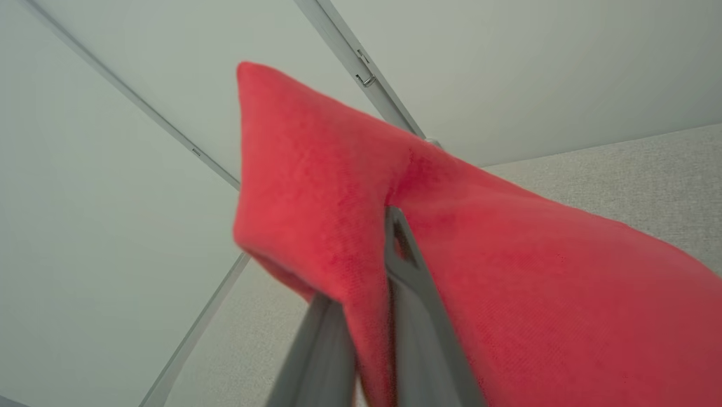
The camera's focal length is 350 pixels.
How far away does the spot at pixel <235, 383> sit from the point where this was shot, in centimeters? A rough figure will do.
Approximately 42 cm
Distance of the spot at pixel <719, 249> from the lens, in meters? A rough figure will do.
Approximately 0.21 m
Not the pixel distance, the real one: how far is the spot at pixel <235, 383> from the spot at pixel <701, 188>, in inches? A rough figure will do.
Approximately 19 in
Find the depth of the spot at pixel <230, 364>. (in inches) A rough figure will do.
Approximately 18 in
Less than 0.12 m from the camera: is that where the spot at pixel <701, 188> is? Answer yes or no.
No
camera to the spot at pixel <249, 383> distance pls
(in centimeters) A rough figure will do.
Approximately 41 cm
